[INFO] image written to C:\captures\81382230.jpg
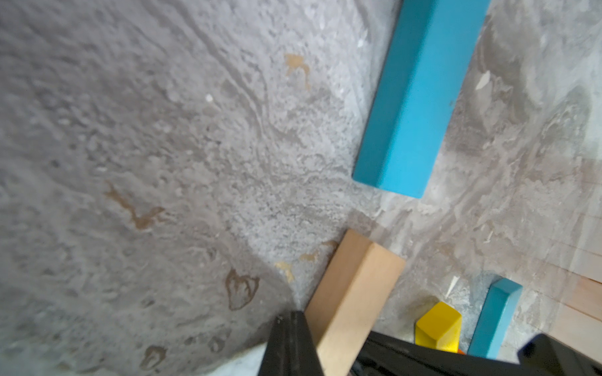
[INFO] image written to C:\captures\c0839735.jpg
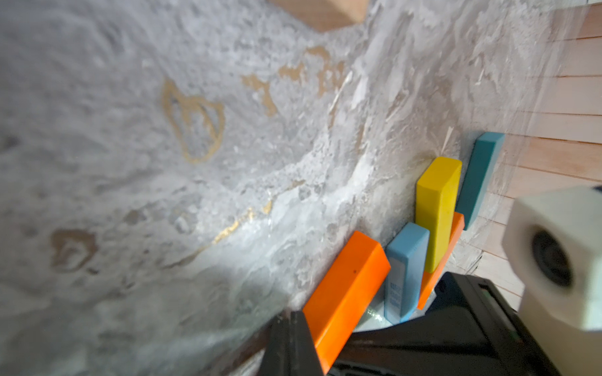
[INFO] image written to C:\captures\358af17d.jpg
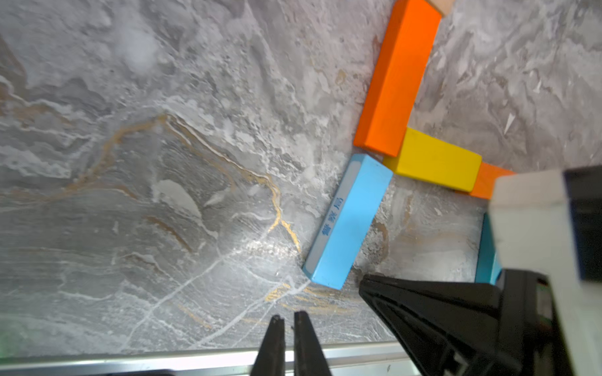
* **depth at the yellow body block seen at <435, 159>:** 0.173 metres.
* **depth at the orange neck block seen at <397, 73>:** 0.145 metres.
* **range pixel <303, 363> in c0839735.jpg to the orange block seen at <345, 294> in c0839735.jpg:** 0.039 metres.
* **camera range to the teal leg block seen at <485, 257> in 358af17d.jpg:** 0.240 metres.
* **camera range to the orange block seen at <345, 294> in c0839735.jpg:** 0.098 metres.
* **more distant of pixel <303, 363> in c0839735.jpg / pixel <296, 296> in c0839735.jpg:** Pixel <296, 296> in c0839735.jpg.
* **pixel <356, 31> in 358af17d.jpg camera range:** 0.144 metres.
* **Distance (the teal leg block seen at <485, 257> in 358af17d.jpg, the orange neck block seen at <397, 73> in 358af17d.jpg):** 0.211 metres.
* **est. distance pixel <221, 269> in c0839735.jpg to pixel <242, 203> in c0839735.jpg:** 0.020 metres.
